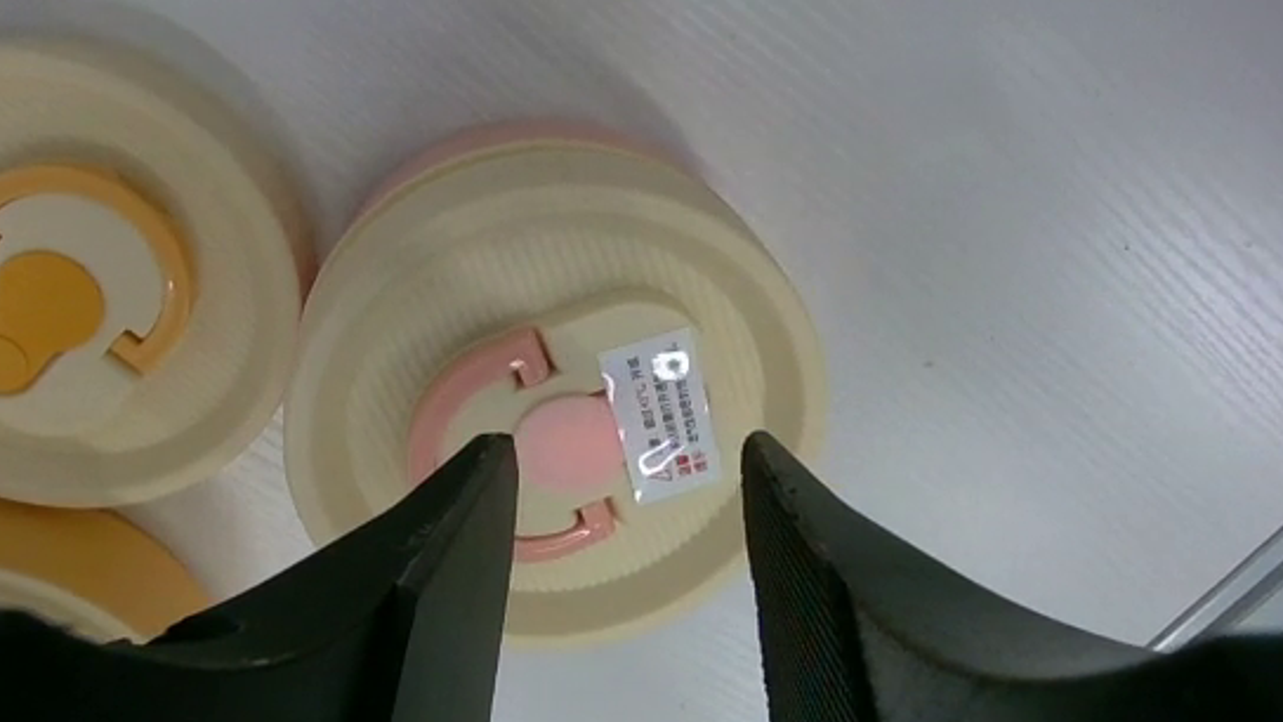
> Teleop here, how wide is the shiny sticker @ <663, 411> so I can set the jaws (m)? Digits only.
0.02
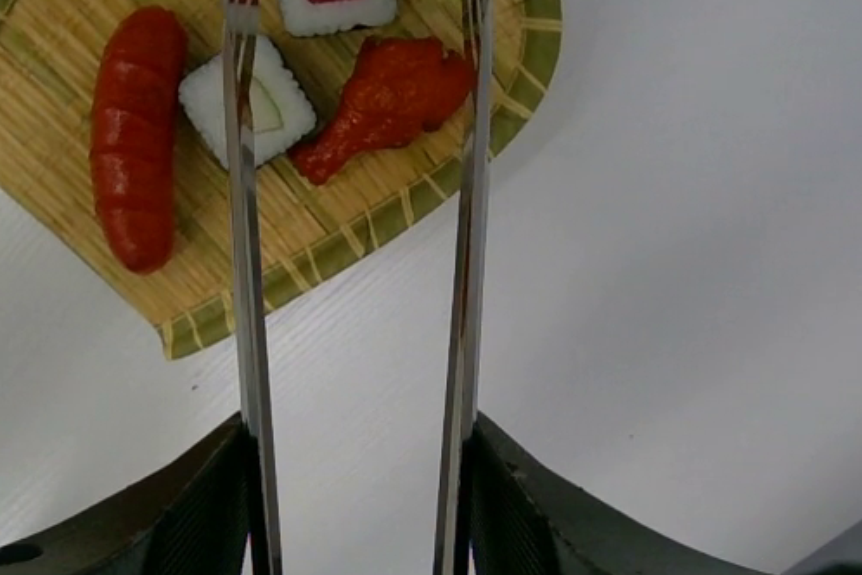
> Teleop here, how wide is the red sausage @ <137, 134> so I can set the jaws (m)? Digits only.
0.03
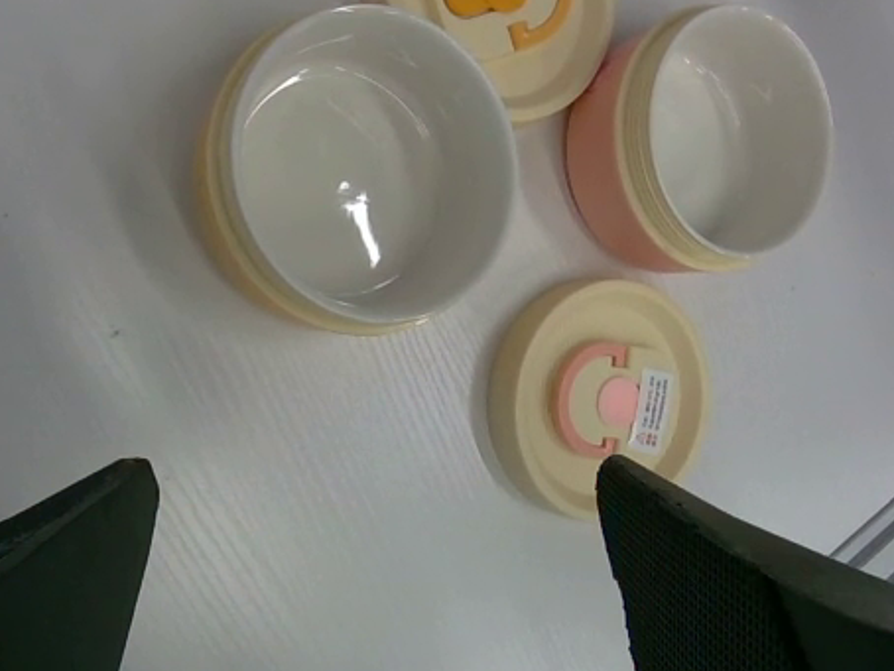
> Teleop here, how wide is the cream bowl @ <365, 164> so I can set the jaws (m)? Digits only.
0.11
